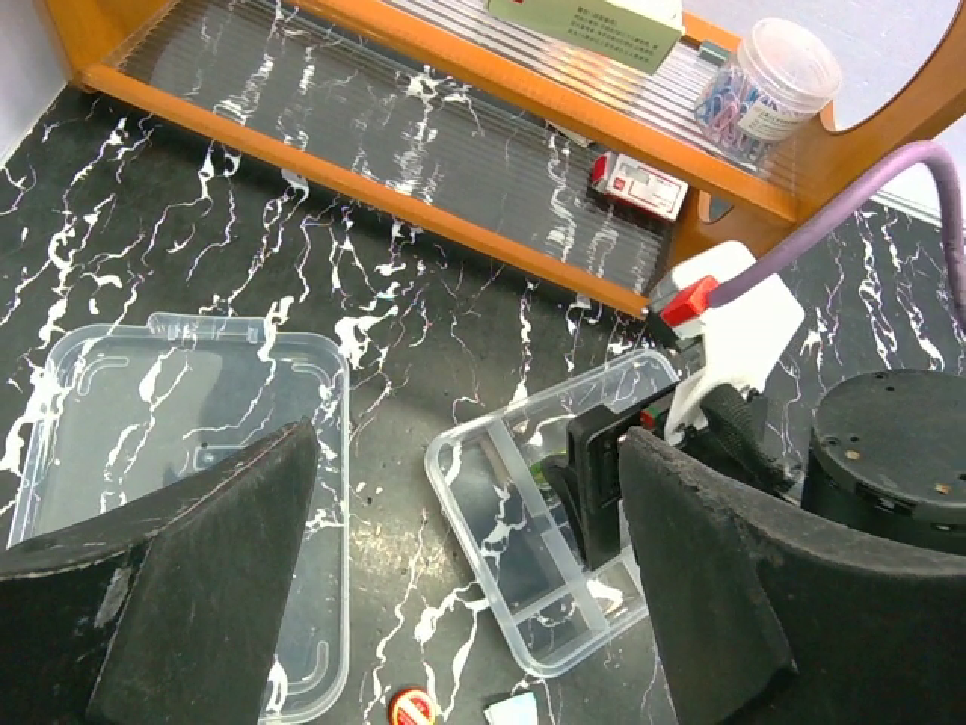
Prompt: If someone said the camera shows the small red cap at (692, 302) on the gripper's right, would you agree or disagree?
1. agree
2. disagree
Response: 1. agree

Prompt: Of the right or left border of the picture, which does the green box at (639, 37) sit away from?
1. left
2. right
Response: 1. left

Prompt: Suppose two copies of the small red cap at (692, 302) slid sideways at the same speed in opposite directions. Which way, left or right, is the one that exits the photo last going?
1. left
2. right
Response: 1. left

